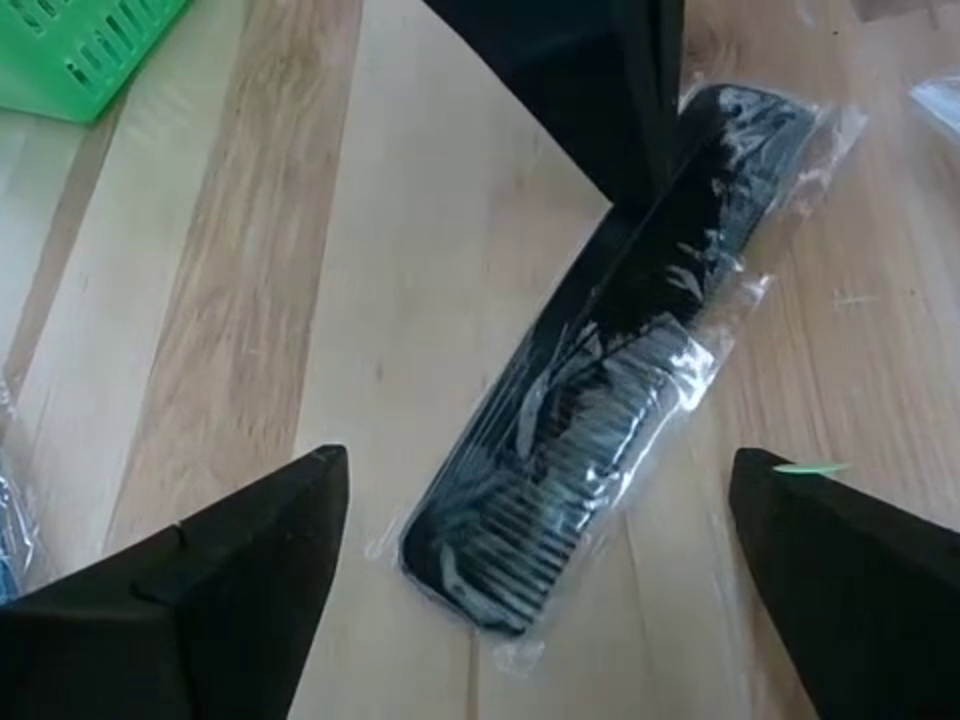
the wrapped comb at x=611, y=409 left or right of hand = Right
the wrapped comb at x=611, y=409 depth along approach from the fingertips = 0.7 inches
